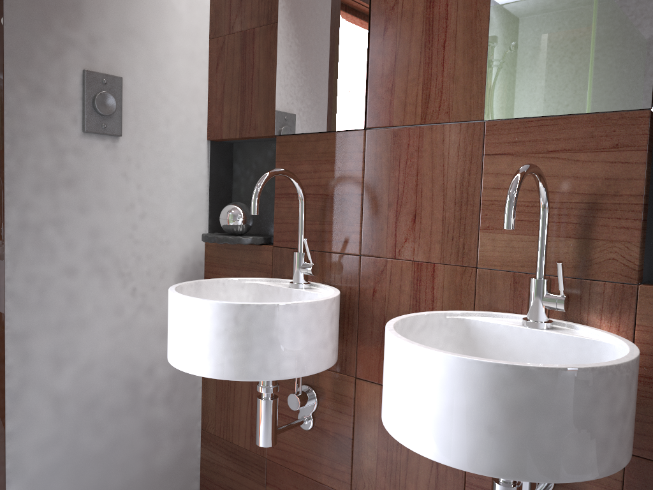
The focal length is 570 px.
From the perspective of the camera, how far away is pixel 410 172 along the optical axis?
4.39 ft

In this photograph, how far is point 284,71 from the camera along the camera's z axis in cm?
158

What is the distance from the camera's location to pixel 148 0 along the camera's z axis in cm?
162

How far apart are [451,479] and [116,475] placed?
983mm

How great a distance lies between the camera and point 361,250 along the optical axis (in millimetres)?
1437

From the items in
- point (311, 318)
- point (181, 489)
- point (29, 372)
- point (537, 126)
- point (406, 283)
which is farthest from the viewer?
point (181, 489)

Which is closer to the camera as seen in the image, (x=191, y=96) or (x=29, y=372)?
(x=29, y=372)

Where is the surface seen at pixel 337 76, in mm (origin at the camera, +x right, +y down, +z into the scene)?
(29, -435, 1463)

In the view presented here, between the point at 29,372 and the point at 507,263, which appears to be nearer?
the point at 507,263

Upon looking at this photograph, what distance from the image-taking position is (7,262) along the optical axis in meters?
1.39

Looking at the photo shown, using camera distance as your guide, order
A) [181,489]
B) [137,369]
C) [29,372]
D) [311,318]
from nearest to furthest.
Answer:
[311,318] < [29,372] < [137,369] < [181,489]

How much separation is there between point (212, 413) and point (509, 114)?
130 centimetres

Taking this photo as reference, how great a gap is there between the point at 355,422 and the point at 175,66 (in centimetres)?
116

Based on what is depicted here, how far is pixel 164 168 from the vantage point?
171 centimetres

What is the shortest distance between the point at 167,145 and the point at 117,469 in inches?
38.1

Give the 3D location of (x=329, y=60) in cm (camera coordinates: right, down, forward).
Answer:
(1, -48, 148)

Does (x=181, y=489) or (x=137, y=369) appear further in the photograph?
(x=181, y=489)

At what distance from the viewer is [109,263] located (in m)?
1.59

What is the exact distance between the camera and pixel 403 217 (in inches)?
53.3

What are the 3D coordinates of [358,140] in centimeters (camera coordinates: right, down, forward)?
(8, -26, 143)

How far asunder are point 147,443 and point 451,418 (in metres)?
1.22

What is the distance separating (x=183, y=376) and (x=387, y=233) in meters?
0.87

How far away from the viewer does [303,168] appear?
1554 mm
